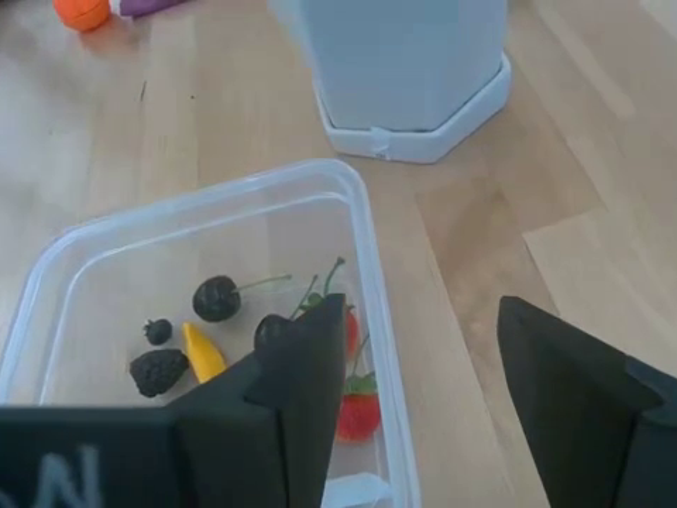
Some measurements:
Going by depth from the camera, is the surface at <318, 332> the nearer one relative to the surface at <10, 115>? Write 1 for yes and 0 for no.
1
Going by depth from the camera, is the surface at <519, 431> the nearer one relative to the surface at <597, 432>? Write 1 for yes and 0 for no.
0
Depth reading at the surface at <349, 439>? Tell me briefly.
The camera is separated from the surface at <349, 439> by 205 mm.
